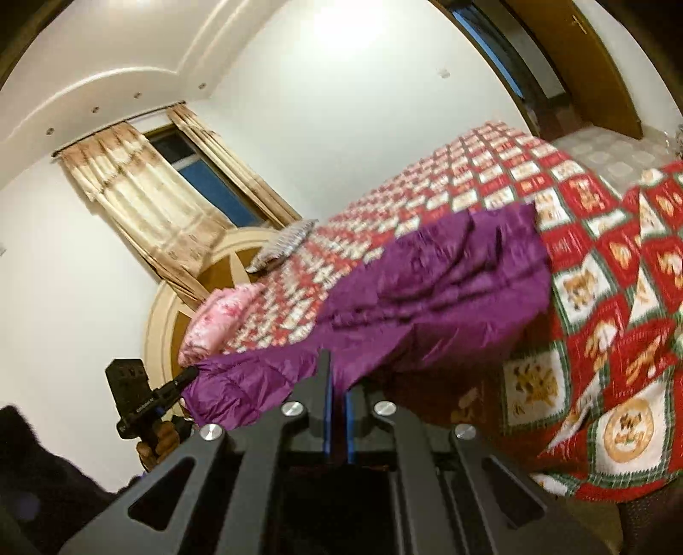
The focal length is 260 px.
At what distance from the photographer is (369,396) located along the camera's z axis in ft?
0.296

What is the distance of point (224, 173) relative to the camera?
5.879ft

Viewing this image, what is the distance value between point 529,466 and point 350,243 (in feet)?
2.814

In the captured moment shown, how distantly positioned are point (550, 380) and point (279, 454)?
24.3 cm

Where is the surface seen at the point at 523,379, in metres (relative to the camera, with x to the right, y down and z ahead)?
(0.180, 0.083, 0.196)

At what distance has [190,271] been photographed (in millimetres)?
1407

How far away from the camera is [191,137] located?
5.466ft

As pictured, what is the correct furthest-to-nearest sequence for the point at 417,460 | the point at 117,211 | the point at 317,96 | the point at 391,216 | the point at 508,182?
1. the point at 317,96
2. the point at 117,211
3. the point at 391,216
4. the point at 508,182
5. the point at 417,460

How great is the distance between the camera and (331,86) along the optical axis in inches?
68.94

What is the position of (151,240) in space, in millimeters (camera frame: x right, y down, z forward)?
(-1101, -315, 1279)

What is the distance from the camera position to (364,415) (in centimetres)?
7.8

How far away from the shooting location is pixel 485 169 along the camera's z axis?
58.3 centimetres

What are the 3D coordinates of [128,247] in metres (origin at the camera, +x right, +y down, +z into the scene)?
(-1.261, -0.276, 1.226)

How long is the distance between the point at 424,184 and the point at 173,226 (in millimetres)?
1448

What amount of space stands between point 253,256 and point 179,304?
58.1cm

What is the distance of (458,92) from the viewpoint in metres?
1.552

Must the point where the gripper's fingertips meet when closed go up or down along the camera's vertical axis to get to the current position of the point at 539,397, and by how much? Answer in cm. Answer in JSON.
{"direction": "down", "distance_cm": 5.8}

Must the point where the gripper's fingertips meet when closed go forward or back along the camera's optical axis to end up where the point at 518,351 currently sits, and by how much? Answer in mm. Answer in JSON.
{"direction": "forward", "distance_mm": 89}

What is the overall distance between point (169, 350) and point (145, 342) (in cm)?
15.1

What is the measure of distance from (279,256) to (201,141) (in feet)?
4.095

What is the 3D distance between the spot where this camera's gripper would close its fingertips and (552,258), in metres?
0.313

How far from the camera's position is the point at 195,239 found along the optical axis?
1.481 metres

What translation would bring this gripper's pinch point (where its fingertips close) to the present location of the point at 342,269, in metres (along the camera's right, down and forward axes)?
(0.018, -0.106, 0.651)

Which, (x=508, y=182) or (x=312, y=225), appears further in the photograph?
(x=312, y=225)

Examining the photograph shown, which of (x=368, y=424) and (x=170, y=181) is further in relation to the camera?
(x=170, y=181)

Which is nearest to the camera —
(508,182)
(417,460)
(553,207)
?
(417,460)

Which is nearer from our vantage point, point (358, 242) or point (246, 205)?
point (358, 242)
